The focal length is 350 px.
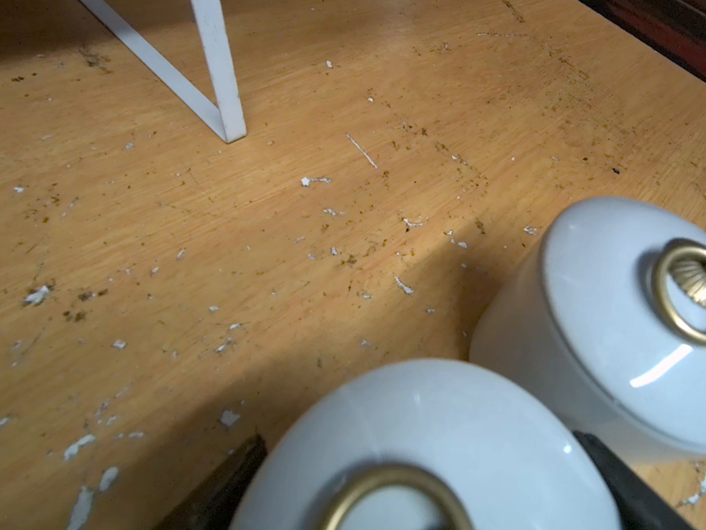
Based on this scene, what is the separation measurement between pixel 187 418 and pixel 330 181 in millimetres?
122

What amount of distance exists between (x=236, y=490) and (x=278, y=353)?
0.216 ft

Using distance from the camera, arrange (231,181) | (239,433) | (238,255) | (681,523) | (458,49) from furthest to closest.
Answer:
1. (458,49)
2. (231,181)
3. (238,255)
4. (239,433)
5. (681,523)

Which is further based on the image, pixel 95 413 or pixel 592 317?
pixel 95 413

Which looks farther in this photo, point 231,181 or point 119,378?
point 231,181

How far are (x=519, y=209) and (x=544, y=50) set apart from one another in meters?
0.210

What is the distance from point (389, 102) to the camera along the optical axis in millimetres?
241

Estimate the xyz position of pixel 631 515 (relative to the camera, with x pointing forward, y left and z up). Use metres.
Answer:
(0.058, -0.051, -0.043)

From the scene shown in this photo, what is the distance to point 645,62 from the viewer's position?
322 millimetres

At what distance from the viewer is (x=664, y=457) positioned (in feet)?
0.271

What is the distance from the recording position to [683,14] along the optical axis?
1.120 ft

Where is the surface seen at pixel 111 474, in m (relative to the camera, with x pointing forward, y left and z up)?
(0.133, 0.077, -0.064)

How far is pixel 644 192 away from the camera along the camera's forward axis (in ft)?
0.733

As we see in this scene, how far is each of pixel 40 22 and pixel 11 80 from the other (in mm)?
54

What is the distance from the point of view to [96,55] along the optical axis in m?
0.235

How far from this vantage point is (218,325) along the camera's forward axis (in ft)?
0.520

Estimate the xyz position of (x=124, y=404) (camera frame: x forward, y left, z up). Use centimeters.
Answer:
(14.3, 8.0, -4.6)

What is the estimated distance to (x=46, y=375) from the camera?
147 mm

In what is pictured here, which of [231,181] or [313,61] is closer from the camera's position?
[231,181]

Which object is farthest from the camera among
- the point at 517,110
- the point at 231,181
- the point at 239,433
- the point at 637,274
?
the point at 517,110

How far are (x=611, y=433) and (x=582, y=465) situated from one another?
0.130 feet

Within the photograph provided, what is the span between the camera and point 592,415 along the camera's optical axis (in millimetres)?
85

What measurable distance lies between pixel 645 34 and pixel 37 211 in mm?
599
